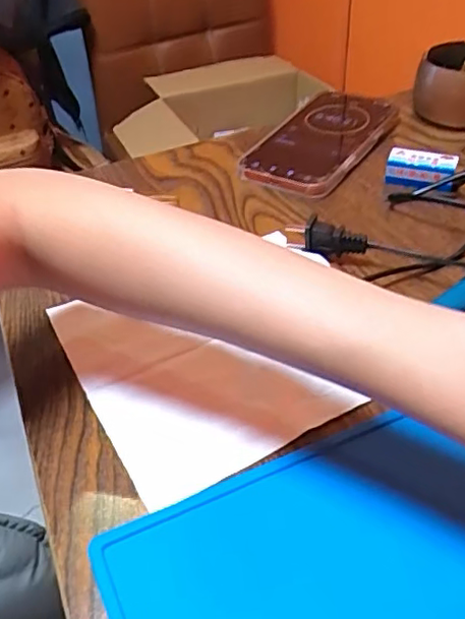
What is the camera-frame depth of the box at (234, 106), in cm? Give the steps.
Edges: (113, 133), (330, 85)
Real size across the view ≈ 40.7 cm
Size in the image = √((330 − 113)² + (133 − 85)²) = 222 px
Focal length ≈ 620 px
Distance from the camera = focal length × real size ÷ size in the image = 620 × 40.7 ÷ 222 = 113.7 cm
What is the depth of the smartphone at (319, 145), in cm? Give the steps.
Edges: (272, 187), (377, 98)
Real size across the view ≈ 11.7 cm
Size in the image = √((377 − 272)² + (187 − 98)²) = 138 px
Distance from the camera = focal length × real size ÷ size in the image = 620 × 11.7 ÷ 138 = 52.6 cm
